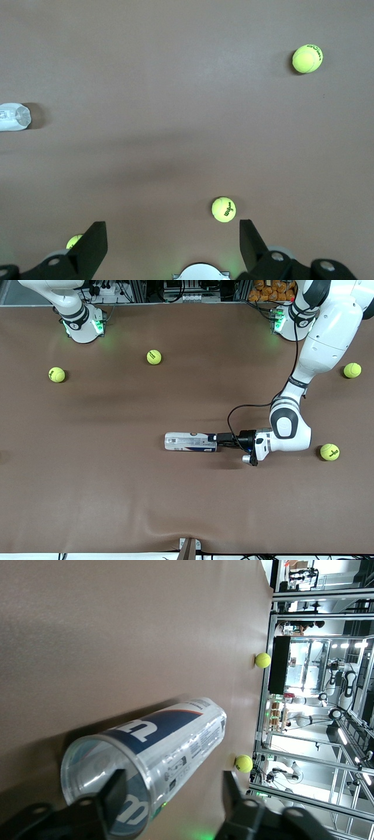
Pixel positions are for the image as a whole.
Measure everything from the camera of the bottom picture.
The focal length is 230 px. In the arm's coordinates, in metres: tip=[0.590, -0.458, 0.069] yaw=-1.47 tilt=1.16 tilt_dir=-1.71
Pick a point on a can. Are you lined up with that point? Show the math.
Can: pixel (145, 758)
Spot straight below the gripper: (169, 786)
Offset right in the image ≈ -0.012 m
Offset up in the image ≈ 0.028 m
Image right, in the arm's axes = (cos(yaw), sin(yaw)) = (cos(-1.47), sin(-1.47)) = (0.101, -0.995)
Image up, in the arm's axes = (-sin(yaw), cos(yaw)) = (0.995, 0.101)
Move = offset right · image right + offset up · image up = -0.012 · (0.101, -0.995) + 0.028 · (0.995, 0.101) = (0.027, 0.015) m
New position = tip + move = (0.590, -0.458) + (0.027, 0.015) = (0.617, -0.443) m
Distance to move = √(0.027² + 0.015²) = 0.031 m
Lined up (within 0.02 m)? 0.031 ≥ 0.02, so no
